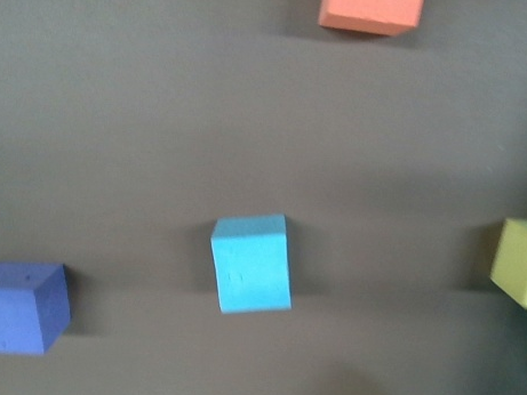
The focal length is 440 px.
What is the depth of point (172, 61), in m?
0.344
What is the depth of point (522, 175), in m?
0.378
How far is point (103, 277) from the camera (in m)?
0.411
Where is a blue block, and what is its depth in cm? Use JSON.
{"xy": [15, 308], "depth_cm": 35.6}
